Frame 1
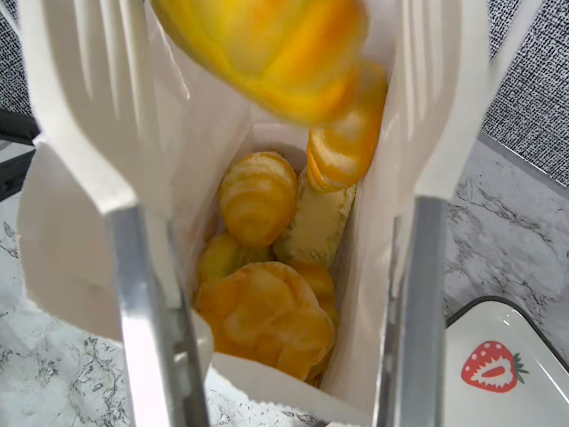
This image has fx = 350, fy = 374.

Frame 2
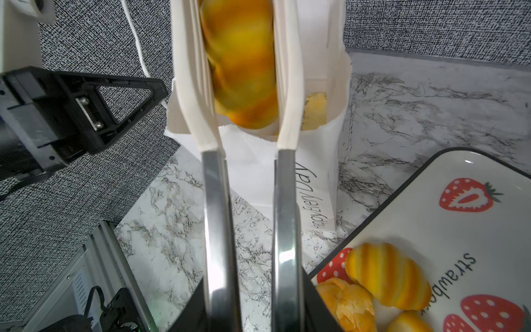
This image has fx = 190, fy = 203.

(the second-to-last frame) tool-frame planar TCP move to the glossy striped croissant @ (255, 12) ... left 0.4 in, up 3.6 in
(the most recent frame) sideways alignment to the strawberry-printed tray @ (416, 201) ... right 9.6 in
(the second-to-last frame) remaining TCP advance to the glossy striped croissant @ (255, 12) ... 2.3 in
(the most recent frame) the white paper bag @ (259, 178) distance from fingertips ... 3.1 in
